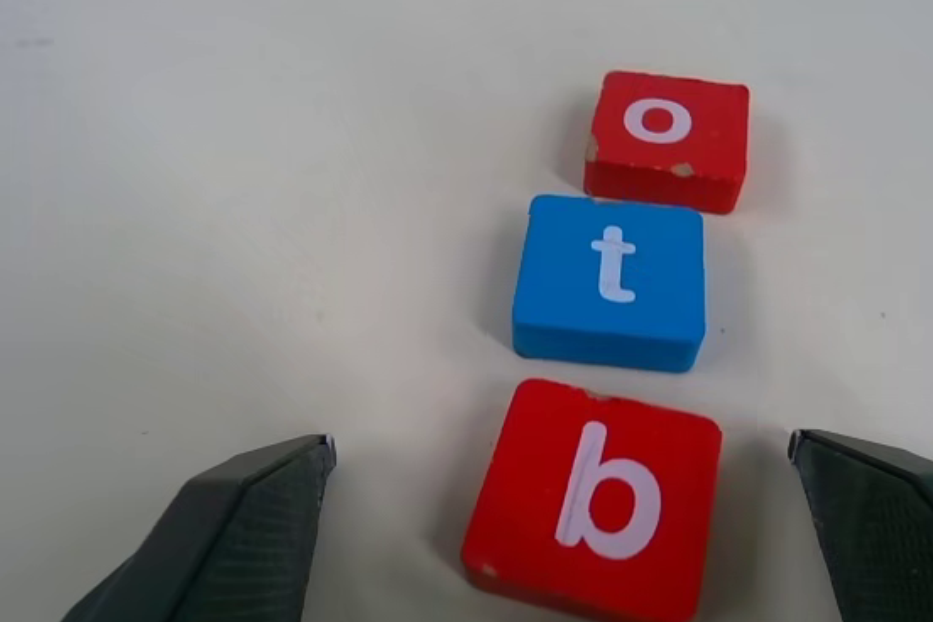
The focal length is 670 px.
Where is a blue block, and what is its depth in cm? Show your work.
Position in the image: (611, 293)
Endpoints: (519, 274), (704, 292)
Size in pixels = sqrt((704 - 519)^2 + (292 - 274)^2) = 186 px
Real size: about 3.0 cm
Distance from the camera = focal length * real size / size in pixels = 670 * 3.0 / 186 = 10.8 cm
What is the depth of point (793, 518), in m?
0.103
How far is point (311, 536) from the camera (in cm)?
9.6
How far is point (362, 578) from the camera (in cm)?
9.9
